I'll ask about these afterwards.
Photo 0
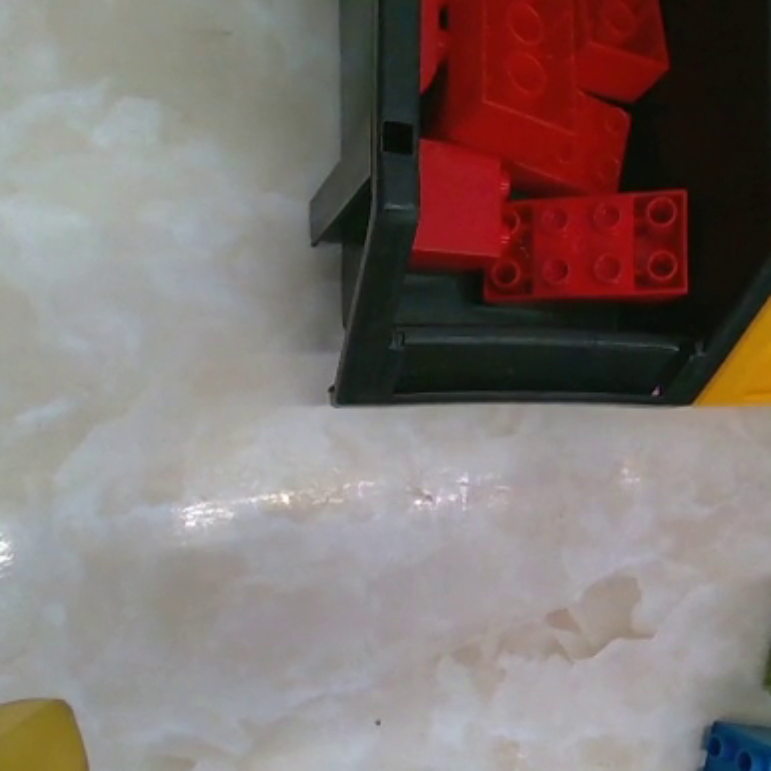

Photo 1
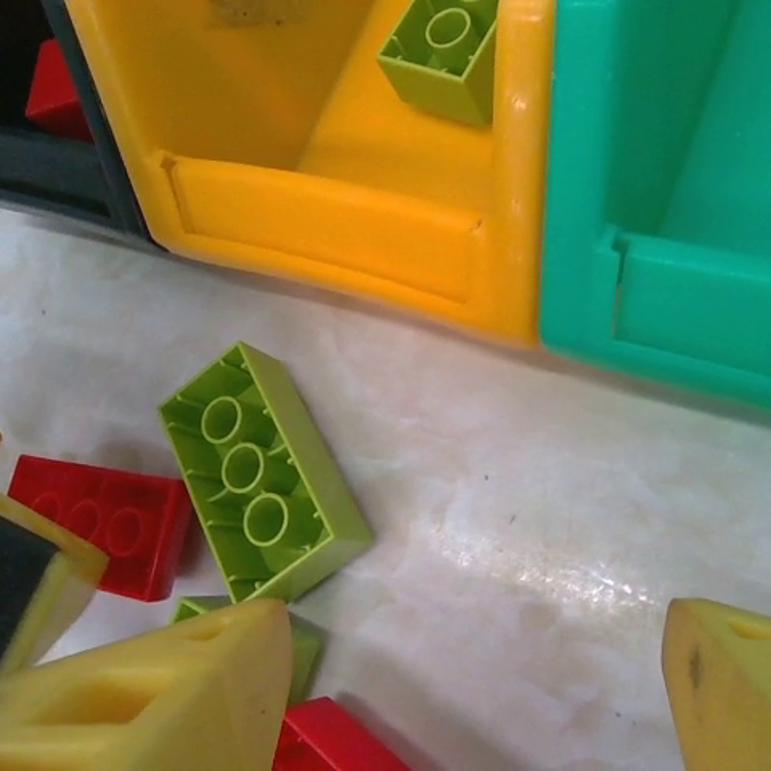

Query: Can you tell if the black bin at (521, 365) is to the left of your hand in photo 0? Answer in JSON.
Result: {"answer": false}
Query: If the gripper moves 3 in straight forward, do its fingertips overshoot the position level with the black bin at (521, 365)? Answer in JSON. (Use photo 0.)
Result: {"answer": false}
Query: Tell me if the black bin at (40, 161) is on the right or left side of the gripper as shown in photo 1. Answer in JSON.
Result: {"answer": "left"}
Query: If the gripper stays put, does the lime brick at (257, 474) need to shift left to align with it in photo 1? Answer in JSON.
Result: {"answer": false}
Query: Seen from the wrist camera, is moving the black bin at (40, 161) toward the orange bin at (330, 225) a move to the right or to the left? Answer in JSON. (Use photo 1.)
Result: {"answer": "right"}
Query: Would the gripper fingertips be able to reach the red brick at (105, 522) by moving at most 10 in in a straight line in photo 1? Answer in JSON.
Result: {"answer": true}
